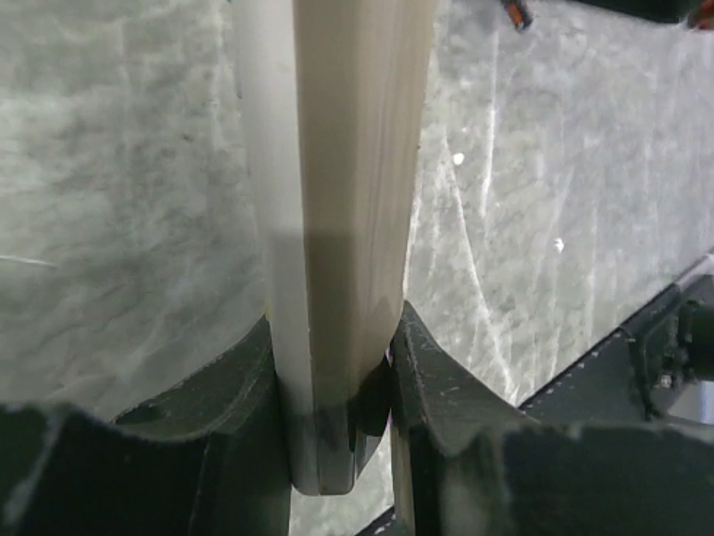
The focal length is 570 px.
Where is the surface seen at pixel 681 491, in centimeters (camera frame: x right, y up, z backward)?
(1.7, -1.2, -3.0)

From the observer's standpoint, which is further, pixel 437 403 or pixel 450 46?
pixel 450 46

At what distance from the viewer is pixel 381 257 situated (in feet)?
0.28

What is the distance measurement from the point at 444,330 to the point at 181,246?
132 mm

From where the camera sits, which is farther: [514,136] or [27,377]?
[514,136]

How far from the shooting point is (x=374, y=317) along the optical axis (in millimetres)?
92

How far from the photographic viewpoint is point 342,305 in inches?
3.14

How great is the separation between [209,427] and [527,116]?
11.29 inches

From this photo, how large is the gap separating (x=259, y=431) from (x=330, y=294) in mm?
21

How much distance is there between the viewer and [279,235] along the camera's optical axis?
0.235 feet

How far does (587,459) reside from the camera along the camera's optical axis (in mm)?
32

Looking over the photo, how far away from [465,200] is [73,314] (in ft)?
0.59

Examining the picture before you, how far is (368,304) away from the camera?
8.7cm

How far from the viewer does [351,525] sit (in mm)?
220

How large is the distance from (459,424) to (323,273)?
0.03 metres

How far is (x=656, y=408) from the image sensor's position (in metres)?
0.42

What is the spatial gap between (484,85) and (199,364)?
0.20 m

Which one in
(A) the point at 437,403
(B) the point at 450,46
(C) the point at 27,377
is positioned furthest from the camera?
(B) the point at 450,46

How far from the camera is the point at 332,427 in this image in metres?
0.10

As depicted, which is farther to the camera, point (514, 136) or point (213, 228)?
point (514, 136)

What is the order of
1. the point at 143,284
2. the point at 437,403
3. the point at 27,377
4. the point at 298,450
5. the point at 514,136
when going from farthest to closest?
the point at 514,136, the point at 143,284, the point at 27,377, the point at 298,450, the point at 437,403

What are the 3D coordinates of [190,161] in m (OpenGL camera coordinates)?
(-0.051, 0.033, -0.175)

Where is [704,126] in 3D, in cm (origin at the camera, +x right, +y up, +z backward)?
(35.1, 14.3, -55.7)
